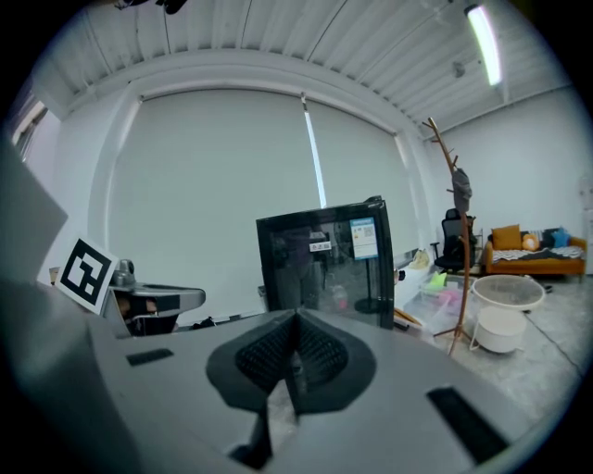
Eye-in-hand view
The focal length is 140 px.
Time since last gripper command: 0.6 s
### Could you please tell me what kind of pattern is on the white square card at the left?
A black-and-white blocky marker pattern

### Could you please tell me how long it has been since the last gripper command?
It has been 0.6 seconds since the last gripper command.

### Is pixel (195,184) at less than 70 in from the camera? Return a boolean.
True

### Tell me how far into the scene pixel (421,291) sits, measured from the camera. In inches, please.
45.5 in

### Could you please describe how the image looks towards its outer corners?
Dark, with a round fisheye vignette

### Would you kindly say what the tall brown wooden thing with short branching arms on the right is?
A coat rack

